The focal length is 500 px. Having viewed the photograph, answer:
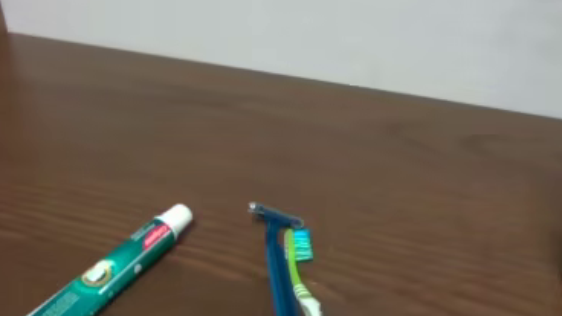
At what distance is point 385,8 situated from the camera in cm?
55.6

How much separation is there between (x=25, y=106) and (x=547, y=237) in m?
0.515

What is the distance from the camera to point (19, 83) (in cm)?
59.1

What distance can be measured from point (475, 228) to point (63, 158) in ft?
1.173

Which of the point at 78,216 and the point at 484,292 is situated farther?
the point at 78,216

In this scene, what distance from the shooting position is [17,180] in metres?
0.431

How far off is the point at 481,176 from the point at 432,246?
0.410 ft

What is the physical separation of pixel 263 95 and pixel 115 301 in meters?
0.319

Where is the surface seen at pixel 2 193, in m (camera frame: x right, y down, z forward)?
(-0.213, 0.028, 0.416)

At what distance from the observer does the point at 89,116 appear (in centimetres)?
53.0

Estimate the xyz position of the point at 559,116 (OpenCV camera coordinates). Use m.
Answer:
(0.338, -0.050, 0.560)

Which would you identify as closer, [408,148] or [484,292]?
[484,292]

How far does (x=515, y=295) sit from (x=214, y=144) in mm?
299

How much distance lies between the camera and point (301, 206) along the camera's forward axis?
1.336 feet

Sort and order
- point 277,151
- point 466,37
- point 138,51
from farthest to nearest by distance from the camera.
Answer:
point 138,51, point 466,37, point 277,151

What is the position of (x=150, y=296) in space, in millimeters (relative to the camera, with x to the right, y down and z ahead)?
(-80, 87, 324)

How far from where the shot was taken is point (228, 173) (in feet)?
1.461

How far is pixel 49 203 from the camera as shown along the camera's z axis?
0.405 m

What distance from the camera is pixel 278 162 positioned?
1.515 ft

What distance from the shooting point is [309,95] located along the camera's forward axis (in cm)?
58.9

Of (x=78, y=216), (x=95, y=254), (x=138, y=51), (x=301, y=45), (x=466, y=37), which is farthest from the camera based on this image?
(x=138, y=51)

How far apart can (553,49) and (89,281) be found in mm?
509
